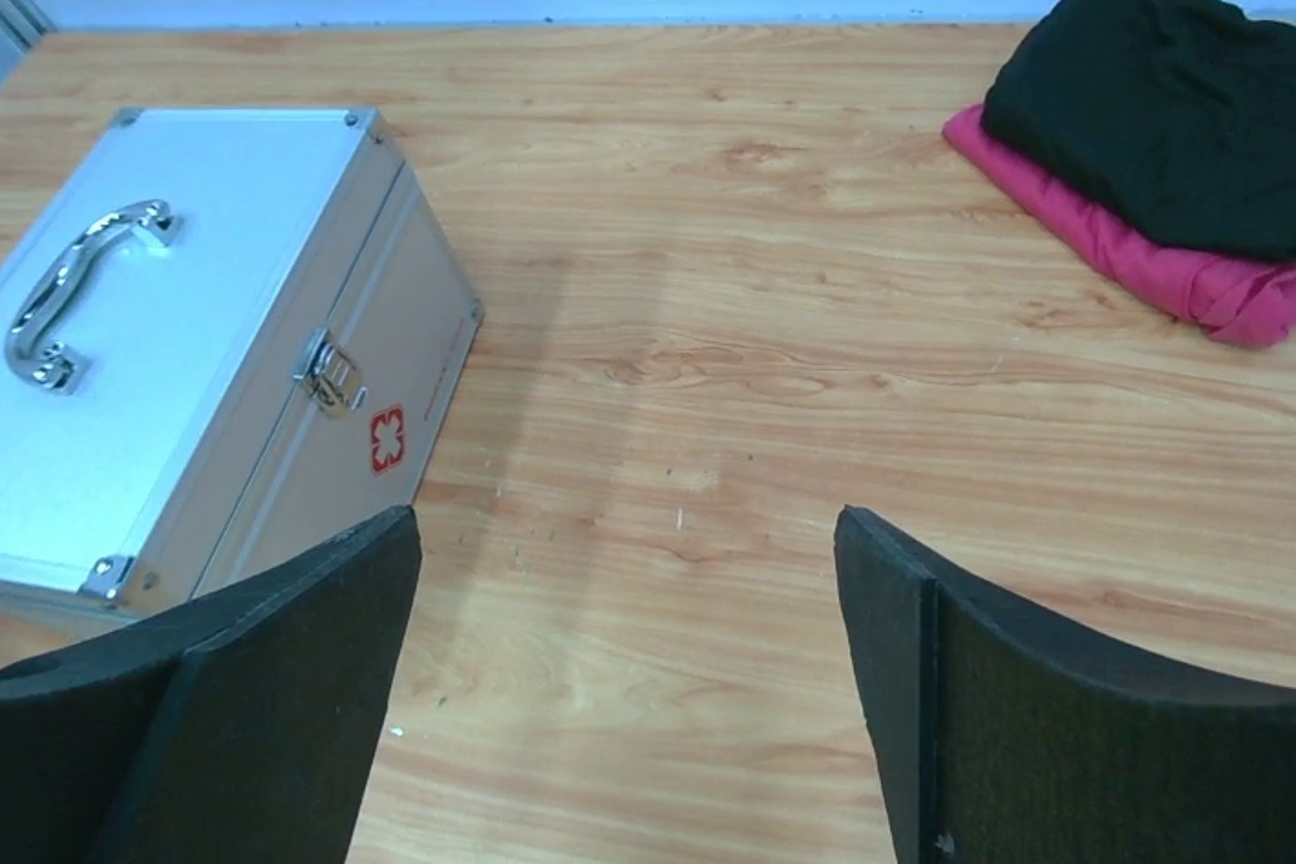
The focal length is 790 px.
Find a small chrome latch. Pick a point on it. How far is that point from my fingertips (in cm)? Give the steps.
Where the fingertips would meet: at (625, 524), depth ~ 14.9 cm
Small chrome latch: at (326, 371), depth ~ 35.1 cm
Ahead = object depth - fingertip depth = 35.1 - 14.9 = 20.2 cm
Right of the fingertips ~ -14.2 cm
Down from the fingertips ~ -4.2 cm
Distance = sqrt(ahead**2 + right**2 + down**2) = sqrt(20.2**2 + (-14.2)**2 + (-4.2)**2) = 25.0 cm
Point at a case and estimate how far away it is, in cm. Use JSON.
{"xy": [170, 408], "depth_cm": 30.4}
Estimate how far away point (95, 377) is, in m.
0.32
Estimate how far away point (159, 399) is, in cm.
30.8
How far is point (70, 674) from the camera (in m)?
0.07
